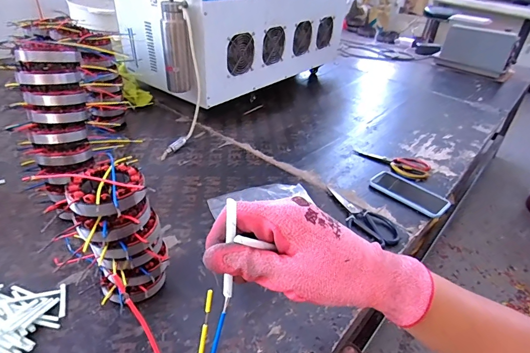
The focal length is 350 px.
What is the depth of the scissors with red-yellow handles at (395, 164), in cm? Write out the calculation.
Edge pixels: (355, 154), (429, 164)
Actual size ≈ 19.5 cm
Apparent size = √((429 − 355)² + (164 − 154)²) = 75 px
Distance from the camera = focal length × actual size / apparent size = 350 × 19.5 / 75 = 91.0 cm
